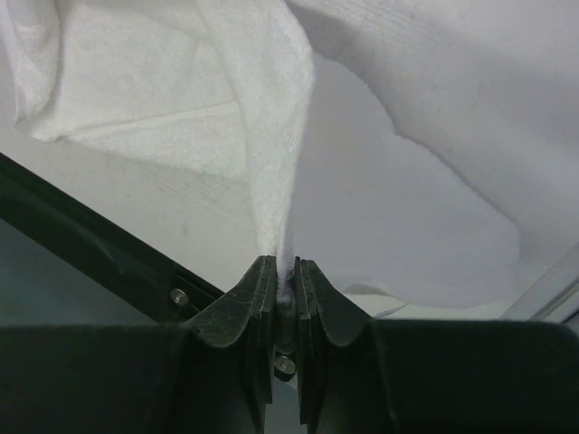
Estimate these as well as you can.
How far does the camera sit from the towel @ column 181, row 90 in mm? Roughly is fine. Write numbers in words. -> three hundred fifty-one millimetres
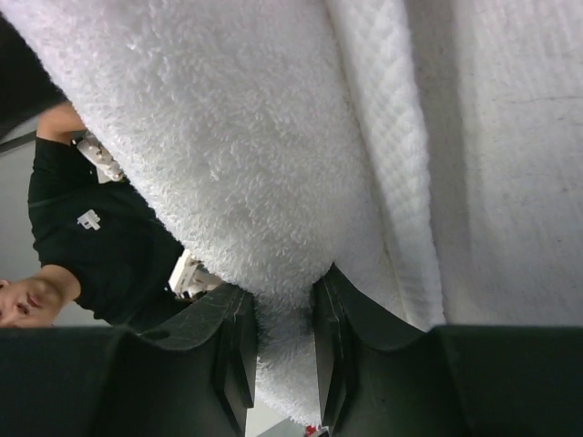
How far does the camera sit from the terry cloth @ column 228, row 137 in mm? Roughly is fine. Write numbers in words. -> eighty-nine millimetres
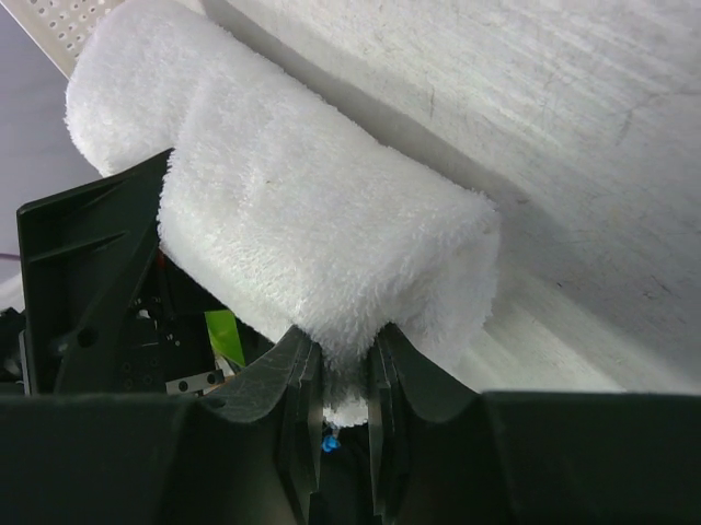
How far does the camera sit from pixel column 169, row 368 in mm? Roughly is fine. Write numbers in words. -> two hundred thirty-six millimetres
